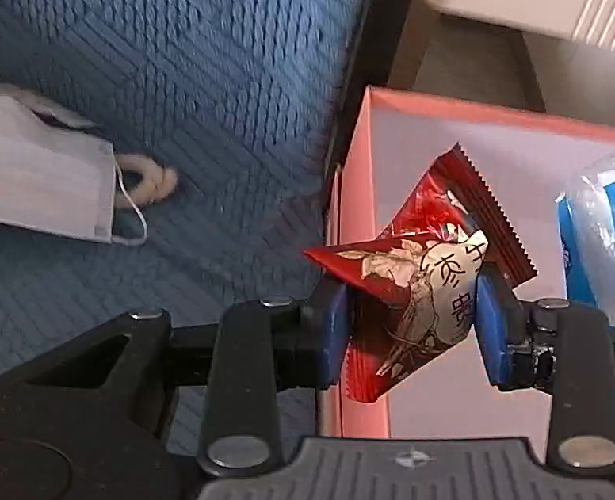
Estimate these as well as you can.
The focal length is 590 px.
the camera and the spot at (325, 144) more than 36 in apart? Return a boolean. False
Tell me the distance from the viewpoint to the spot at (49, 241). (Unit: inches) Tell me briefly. The spot at (49, 241) has a depth from the camera of 17.1 in.
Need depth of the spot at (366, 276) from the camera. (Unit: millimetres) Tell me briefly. Along the camera's viewing axis, the spot at (366, 276) is 132 mm out.
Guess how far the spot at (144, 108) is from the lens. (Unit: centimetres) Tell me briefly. The camera is separated from the spot at (144, 108) by 46.4 cm.
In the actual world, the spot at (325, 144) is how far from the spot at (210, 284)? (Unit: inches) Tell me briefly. The distance separating the spot at (325, 144) and the spot at (210, 284) is roughly 5.7 in.
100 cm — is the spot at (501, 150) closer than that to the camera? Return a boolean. True
